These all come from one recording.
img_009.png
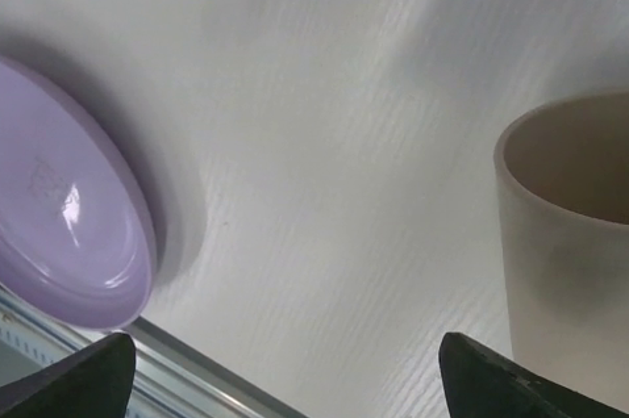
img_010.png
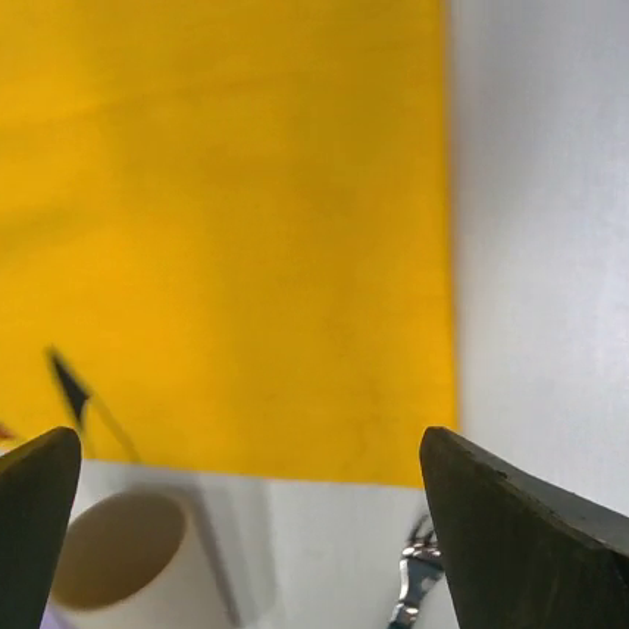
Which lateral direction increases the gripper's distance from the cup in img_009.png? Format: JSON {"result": "left"}
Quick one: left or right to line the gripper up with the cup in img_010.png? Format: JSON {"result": "left"}
